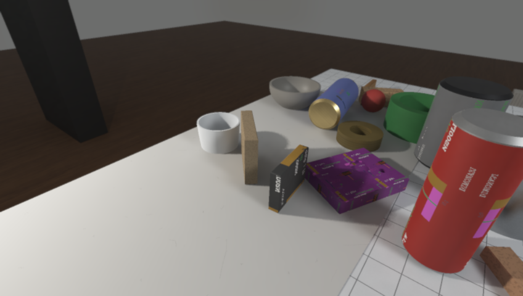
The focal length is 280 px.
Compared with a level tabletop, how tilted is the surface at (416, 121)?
90°

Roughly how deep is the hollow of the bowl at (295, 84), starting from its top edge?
3.9 centimeters

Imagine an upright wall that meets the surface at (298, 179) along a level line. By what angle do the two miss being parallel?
0°

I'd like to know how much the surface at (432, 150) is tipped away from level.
90°

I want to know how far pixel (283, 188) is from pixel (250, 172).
5.5 centimeters

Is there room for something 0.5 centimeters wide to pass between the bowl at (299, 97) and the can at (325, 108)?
yes

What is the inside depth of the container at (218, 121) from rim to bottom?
3.4 centimeters

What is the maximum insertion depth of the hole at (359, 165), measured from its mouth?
0.3 centimeters

